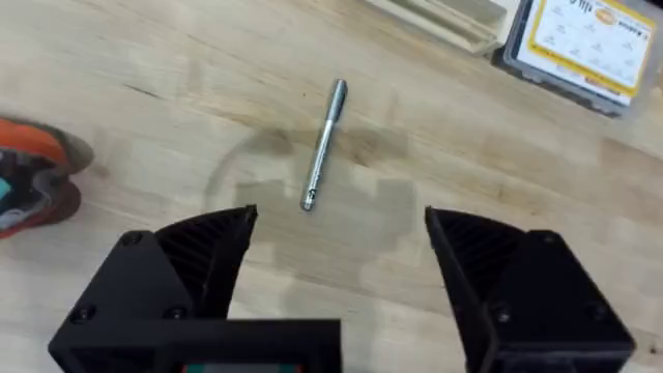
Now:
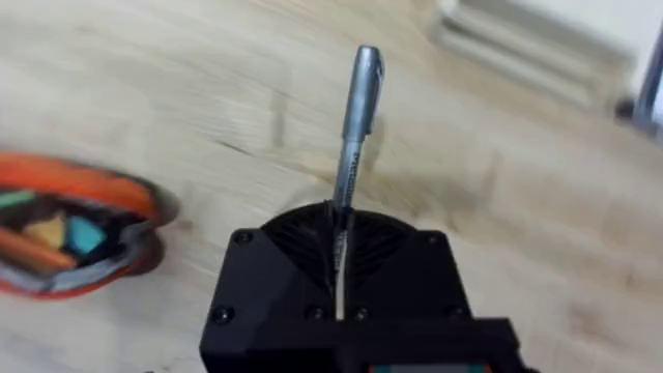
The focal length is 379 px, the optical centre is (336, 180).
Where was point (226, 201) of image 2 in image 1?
[142, 146]
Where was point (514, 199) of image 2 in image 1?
[410, 135]
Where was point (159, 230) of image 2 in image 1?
[72, 177]
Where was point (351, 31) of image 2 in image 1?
out of view
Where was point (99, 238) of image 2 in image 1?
[6, 189]
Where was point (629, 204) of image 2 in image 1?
[501, 136]
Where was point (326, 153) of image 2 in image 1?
[243, 97]
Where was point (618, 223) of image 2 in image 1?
[493, 152]
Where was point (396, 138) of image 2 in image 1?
[306, 81]
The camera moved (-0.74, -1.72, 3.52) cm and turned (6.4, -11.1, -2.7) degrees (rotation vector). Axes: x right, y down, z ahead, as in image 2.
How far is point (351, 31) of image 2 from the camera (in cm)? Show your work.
In image 1: out of view, so can't triangulate
Estimated depth ≈ 36.8 cm
